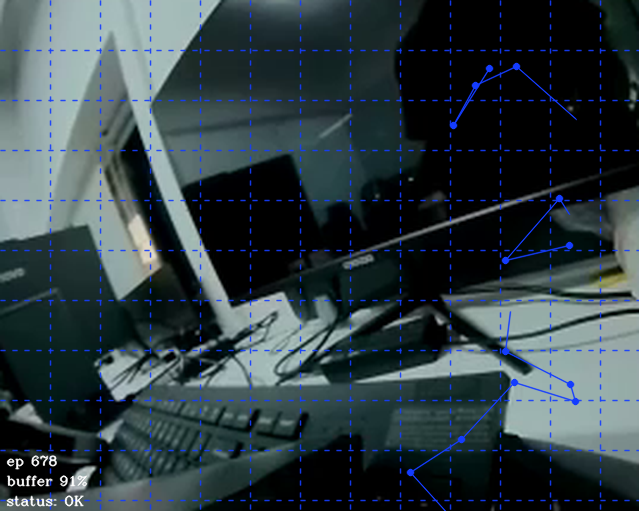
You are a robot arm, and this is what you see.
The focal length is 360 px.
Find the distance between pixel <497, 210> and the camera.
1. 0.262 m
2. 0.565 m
1.
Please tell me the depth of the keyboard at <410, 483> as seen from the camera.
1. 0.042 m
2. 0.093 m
2.
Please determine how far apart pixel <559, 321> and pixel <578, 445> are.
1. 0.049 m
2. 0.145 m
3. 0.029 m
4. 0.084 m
2.
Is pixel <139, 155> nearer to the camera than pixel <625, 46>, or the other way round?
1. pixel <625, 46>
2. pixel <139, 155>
1.
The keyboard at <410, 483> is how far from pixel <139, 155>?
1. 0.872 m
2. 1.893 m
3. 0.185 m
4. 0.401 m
2.
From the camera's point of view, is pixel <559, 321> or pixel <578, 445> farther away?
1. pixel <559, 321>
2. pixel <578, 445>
1.
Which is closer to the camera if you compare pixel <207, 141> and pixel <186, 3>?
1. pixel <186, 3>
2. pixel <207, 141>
2.
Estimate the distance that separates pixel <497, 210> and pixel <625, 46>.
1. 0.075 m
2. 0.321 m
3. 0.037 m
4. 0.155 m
4.
